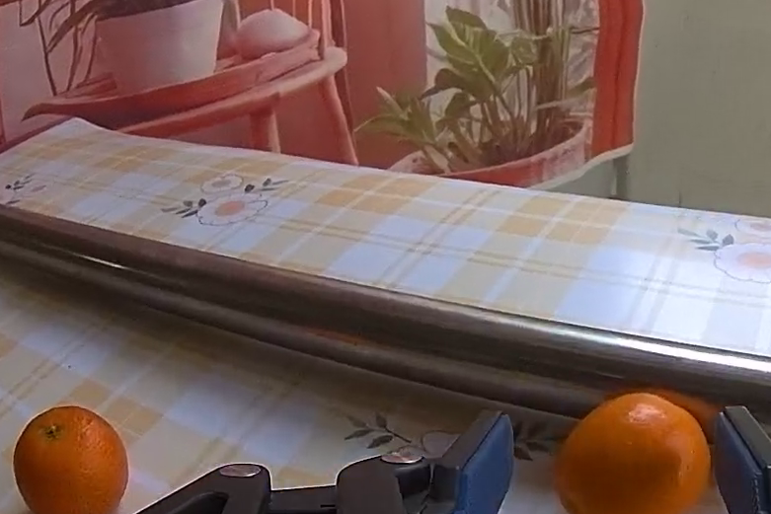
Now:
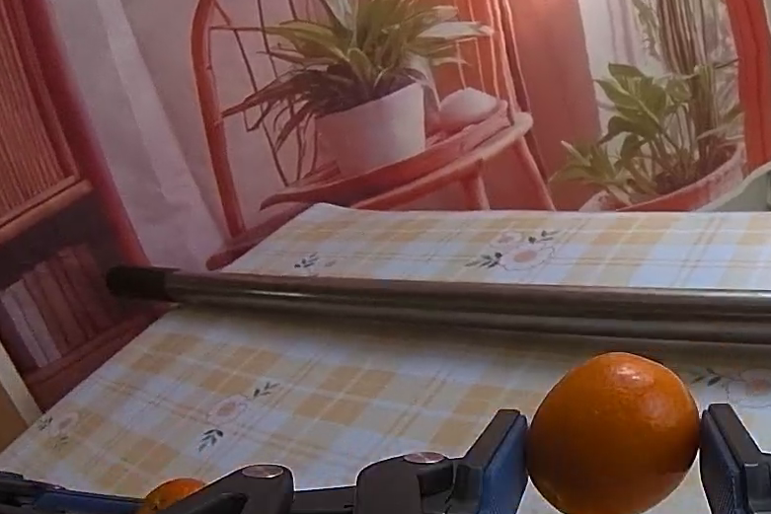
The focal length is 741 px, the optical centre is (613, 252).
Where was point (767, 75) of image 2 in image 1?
[630, 52]
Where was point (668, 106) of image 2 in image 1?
[509, 66]
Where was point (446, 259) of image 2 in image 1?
[146, 200]
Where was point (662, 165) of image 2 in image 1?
[492, 132]
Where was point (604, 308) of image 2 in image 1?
[256, 297]
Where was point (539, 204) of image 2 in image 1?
[340, 156]
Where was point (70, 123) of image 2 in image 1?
out of view
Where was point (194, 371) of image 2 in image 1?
out of view
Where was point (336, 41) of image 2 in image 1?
out of view
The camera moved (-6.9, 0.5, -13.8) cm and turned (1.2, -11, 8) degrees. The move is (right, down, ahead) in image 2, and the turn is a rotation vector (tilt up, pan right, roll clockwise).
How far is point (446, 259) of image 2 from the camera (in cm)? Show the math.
In image 1: (146, 200)
Lens distortion: too large to triangulate
Depth by eye ≈ 54.5 cm
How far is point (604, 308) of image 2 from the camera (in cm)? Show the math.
In image 1: (256, 297)
Lens distortion: too large to triangulate
Depth by eye ≈ 39.5 cm
